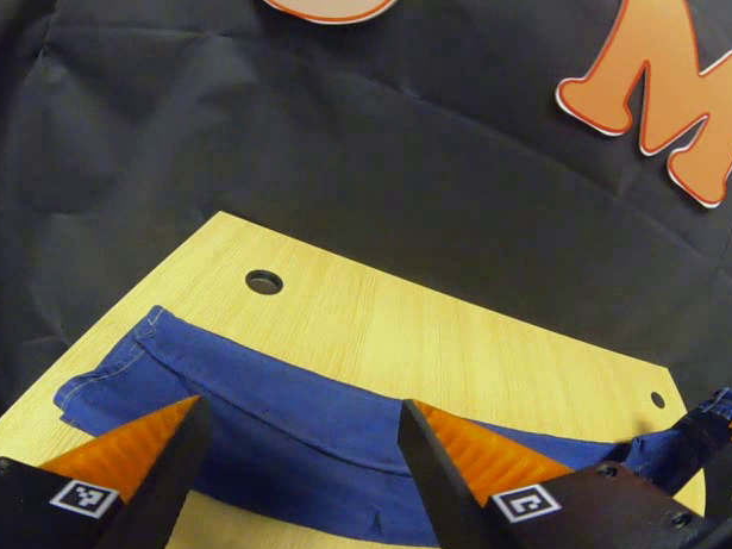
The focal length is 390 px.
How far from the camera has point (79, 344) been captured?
0.35 meters

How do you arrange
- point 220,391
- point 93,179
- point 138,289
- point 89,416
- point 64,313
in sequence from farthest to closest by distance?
1. point 64,313
2. point 93,179
3. point 138,289
4. point 220,391
5. point 89,416

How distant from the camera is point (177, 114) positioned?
1.785 ft

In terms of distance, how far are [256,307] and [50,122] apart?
54.5 cm

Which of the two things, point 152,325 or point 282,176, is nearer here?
point 152,325

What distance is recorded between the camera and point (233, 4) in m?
0.40

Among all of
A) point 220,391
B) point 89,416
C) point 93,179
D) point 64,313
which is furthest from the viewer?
point 64,313

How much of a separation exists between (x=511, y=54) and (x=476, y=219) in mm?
303

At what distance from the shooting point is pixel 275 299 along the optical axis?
58.1 centimetres

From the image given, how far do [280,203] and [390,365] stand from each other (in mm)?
379

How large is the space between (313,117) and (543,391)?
66.1cm

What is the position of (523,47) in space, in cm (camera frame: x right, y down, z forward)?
(22.4, -32.9, 38.9)

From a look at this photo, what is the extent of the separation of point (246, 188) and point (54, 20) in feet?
1.76

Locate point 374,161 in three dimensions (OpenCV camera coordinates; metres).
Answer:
(0.016, -0.198, 0.566)

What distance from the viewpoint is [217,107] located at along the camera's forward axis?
21.23 inches

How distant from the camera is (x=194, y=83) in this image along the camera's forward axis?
1.659 feet

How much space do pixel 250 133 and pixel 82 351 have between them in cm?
46.5

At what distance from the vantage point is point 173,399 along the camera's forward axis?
351mm

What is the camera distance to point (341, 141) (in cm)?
55.3

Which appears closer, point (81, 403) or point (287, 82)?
point (81, 403)

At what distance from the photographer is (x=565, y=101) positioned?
0.43m

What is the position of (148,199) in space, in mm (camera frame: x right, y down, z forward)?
(-423, -164, 644)

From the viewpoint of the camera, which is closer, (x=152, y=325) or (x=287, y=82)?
(x=152, y=325)
